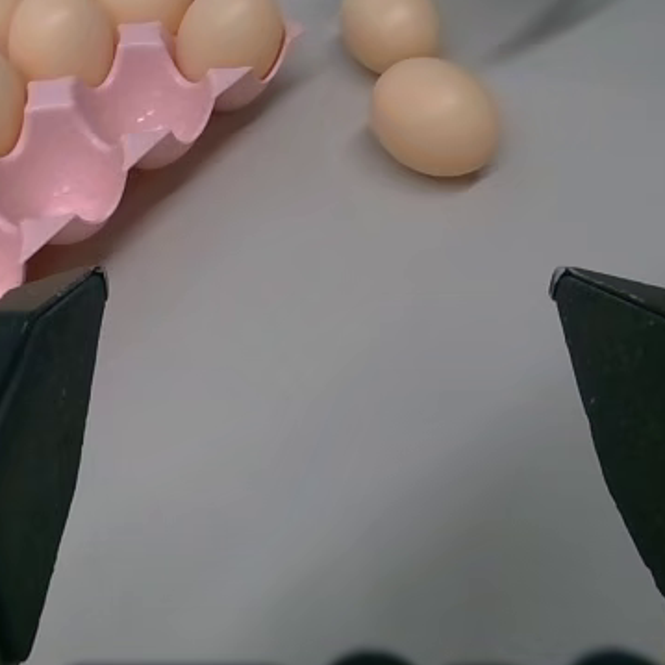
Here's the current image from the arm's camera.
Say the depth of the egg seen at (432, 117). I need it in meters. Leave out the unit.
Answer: 0.238
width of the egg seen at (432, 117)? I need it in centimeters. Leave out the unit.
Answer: 4.2
